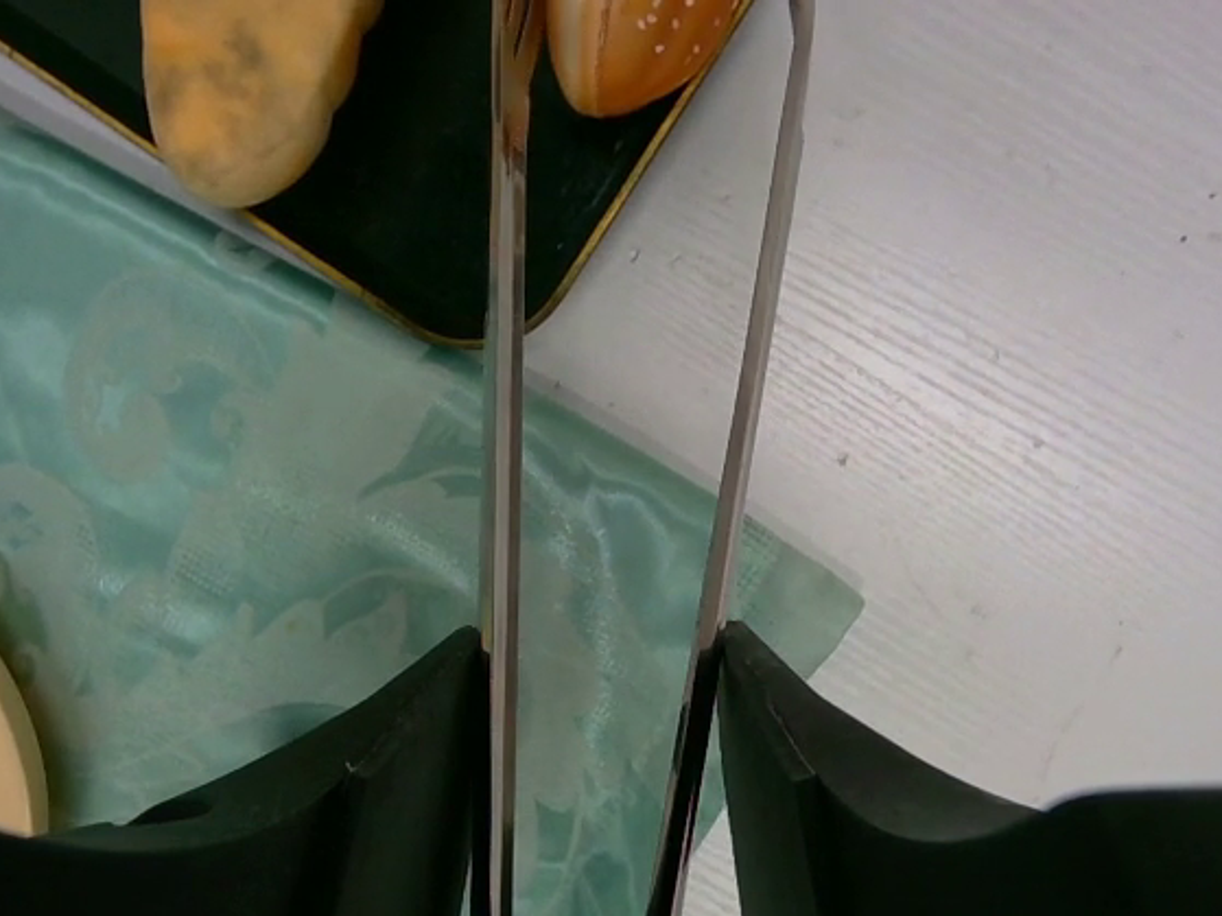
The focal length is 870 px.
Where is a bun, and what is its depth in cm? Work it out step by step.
Position in the image: (639, 49)
Edge pixels: (551, 59), (713, 59)
Size in the image = 713 - 551 = 162 px
True size: about 4.0 cm
Depth = focal length * true size / size in the image = 870 * 4.0 / 162 = 21.5 cm
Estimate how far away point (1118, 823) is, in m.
0.033
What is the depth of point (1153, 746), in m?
0.255
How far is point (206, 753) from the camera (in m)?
0.283
